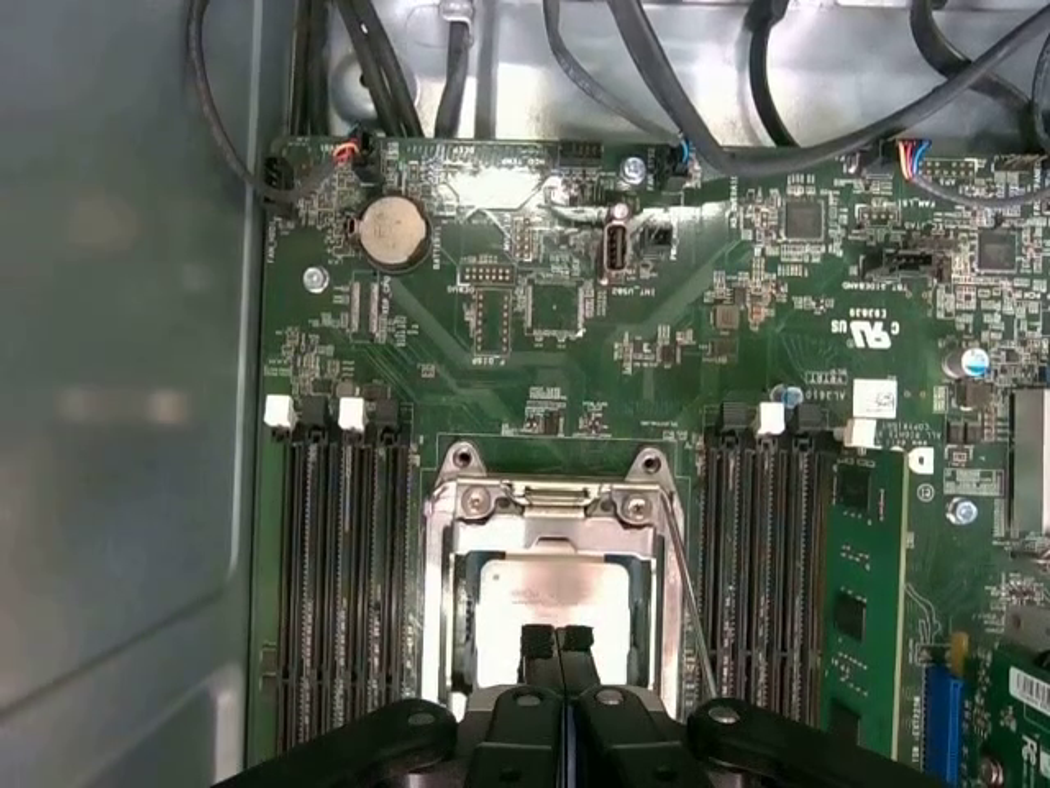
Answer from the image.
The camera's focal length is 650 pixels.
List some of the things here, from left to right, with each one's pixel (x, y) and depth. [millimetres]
- black cable: [227, 148]; 163 mm
- metal screw: [315, 279]; 194 mm
- black cable: [374, 79]; 205 mm
- black cable: [386, 56]; 205 mm
- black cable: [448, 114]; 209 mm
- metal screw: [476, 501]; 188 mm
- metal screw: [634, 171]; 194 mm
- metal screw: [637, 508]; 187 mm
- black cable: [650, 59]; 145 mm
- metal screw: [724, 714]; 105 mm
- black cable: [773, 130]; 199 mm
- green motherboard: [826, 366]; 193 mm
- black cable: [934, 48]; 182 mm
- blue connector: [944, 690]; 183 mm
- metal screw: [960, 511]; 190 mm

